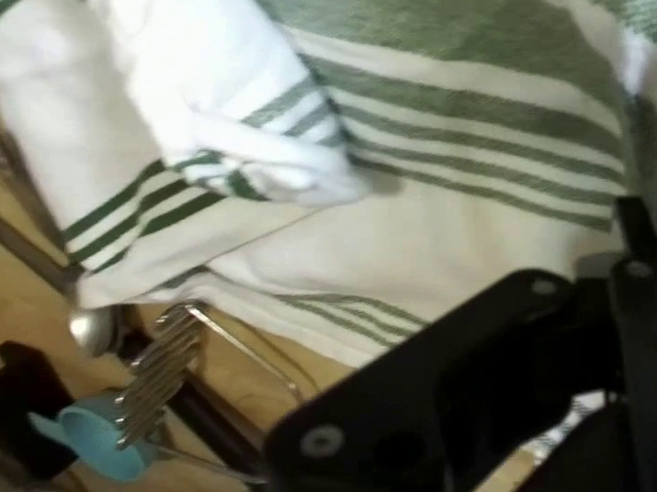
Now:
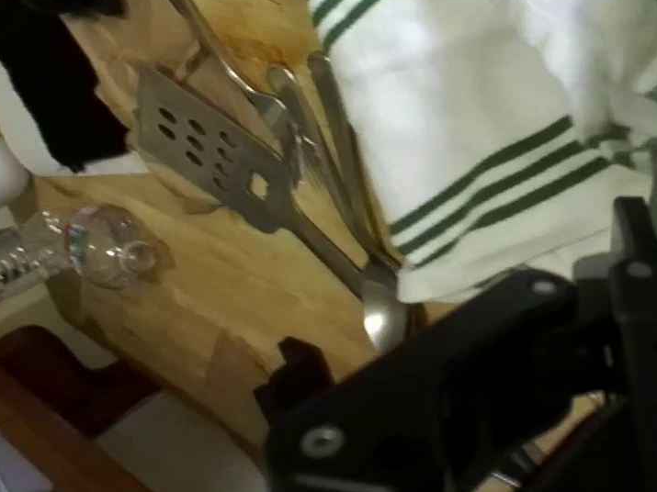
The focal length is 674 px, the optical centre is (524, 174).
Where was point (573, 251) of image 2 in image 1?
[251, 251]
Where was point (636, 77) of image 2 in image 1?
[227, 104]
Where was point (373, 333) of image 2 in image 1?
[79, 336]
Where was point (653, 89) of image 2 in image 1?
[251, 114]
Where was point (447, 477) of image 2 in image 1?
on the gripper
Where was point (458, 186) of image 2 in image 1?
[128, 193]
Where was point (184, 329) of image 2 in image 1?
out of view
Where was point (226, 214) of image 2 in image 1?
out of view
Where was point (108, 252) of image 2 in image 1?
out of view
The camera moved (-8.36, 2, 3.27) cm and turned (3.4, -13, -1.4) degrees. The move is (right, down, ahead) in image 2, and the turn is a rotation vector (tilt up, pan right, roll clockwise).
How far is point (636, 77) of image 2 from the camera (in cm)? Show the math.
Match in image 1: (227, 104)
Lens distortion: small
With the camera's turn undone = (227, 104) rotated by (-3.4, 13, 1.4) degrees = (398, 143)
Parallax in x = 398 − 636 = -238 px
Pixels from centre = 398 − 524 = -126 px
Depth = (focal length × move right − pixels from centre × move ahead) ÷ parallax = (674 × (-8.36) − (-126) × 3.27) ÷ (-238) = (-5634.64 − (-412.02)) ÷ (-238) = -5222.62 ÷ (-238) = 21.9 cm
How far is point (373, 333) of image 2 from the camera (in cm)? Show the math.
Match in image 1: (79, 336)
Lens distortion: small
With the camera's turn undone = (79, 336) rotated by (-3.4, 13, 1.4) degrees = (265, 350)
Parallax in x = 265 − 373 = -108 px
Pixels from centre = 265 − 524 = -259 px
Depth = (focal length × move right − pixels from centre × move ahead) ÷ parallax = (674 × (-8.36) − (-259) × 3.27) ÷ (-108) = (-5634.64 − (-846.93)) ÷ (-108) = -4787.71 ÷ (-108) = 44.3 cm
